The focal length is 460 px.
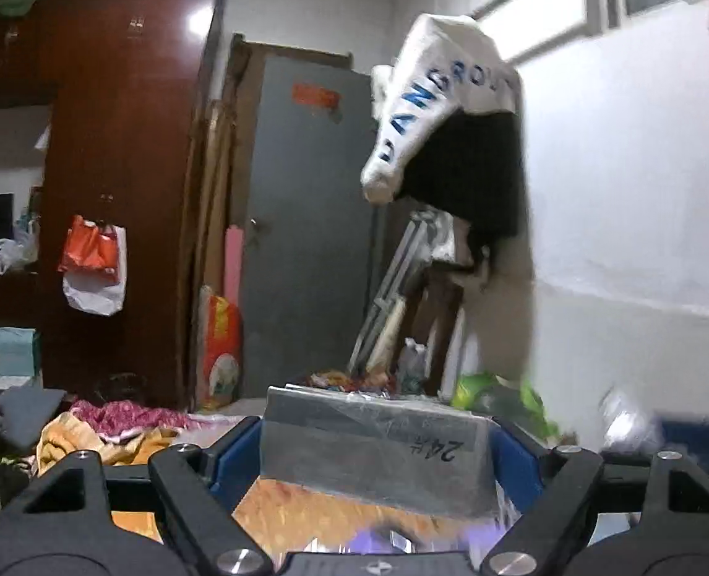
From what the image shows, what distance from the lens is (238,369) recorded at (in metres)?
2.547

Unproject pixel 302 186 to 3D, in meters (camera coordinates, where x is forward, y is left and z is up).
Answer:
(2.596, 0.297, 0.583)

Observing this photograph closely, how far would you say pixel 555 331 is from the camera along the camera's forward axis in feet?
3.672

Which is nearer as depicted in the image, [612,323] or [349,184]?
[612,323]

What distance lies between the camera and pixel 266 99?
97.18 inches

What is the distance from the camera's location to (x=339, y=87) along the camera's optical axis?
2.567 meters

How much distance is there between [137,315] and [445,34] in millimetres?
1862

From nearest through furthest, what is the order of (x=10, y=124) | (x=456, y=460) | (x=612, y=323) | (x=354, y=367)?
(x=456, y=460) → (x=612, y=323) → (x=354, y=367) → (x=10, y=124)

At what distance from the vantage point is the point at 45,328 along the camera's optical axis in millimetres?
1997

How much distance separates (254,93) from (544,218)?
6.462 feet

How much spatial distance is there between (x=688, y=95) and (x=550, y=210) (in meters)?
0.529

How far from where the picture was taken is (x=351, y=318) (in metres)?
2.775

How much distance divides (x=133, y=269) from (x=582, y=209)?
197.7 cm

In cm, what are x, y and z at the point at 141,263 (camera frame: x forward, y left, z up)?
(211.7, 105.4, 13.2)

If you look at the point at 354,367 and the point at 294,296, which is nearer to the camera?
the point at 354,367

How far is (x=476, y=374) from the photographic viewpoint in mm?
1489

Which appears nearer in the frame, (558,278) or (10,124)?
(558,278)

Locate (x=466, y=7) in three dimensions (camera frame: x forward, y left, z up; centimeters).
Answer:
(168.2, -46.3, 122.3)

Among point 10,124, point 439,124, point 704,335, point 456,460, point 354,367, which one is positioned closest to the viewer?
point 456,460

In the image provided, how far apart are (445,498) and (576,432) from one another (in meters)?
1.053

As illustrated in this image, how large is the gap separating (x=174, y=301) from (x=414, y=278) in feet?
3.899

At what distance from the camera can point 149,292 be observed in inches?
84.37

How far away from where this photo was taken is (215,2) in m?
2.050
